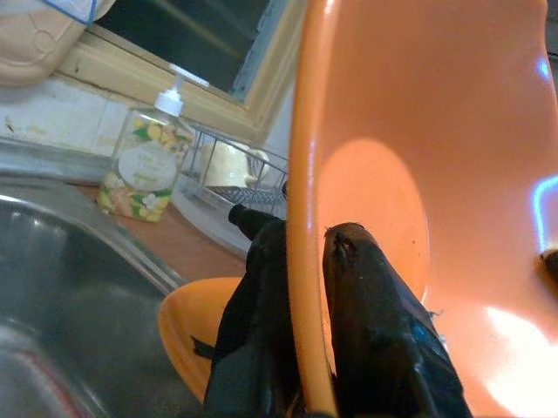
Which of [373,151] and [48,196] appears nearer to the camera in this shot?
[373,151]

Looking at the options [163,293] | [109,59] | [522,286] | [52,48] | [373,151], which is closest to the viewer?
[373,151]

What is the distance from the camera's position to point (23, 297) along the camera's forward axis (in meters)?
0.339

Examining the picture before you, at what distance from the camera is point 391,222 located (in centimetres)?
14.3

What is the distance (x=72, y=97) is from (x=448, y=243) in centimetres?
44.8

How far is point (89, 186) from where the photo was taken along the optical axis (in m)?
0.436

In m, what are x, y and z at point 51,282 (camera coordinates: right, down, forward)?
(-0.224, 0.070, 0.341)

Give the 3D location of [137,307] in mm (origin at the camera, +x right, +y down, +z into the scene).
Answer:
(-131, 89, 320)

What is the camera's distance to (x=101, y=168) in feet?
1.522

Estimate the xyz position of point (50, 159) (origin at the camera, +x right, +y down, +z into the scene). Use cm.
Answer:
(-27.0, -5.8, 41.1)

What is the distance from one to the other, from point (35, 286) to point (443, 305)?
36.0 cm

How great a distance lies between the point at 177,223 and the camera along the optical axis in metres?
0.476

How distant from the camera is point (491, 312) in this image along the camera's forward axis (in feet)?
0.524

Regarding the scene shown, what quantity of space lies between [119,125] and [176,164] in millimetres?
133

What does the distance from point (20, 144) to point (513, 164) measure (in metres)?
0.459

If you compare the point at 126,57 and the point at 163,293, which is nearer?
the point at 163,293

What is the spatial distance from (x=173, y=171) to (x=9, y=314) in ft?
0.707

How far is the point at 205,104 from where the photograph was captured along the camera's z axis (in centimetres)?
62.9

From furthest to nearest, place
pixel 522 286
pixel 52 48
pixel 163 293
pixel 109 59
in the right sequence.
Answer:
1. pixel 109 59
2. pixel 52 48
3. pixel 163 293
4. pixel 522 286

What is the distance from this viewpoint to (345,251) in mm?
76

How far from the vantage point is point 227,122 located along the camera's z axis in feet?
2.265

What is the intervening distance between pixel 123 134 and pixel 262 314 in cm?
38.8

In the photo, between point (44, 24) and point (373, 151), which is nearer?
point (373, 151)
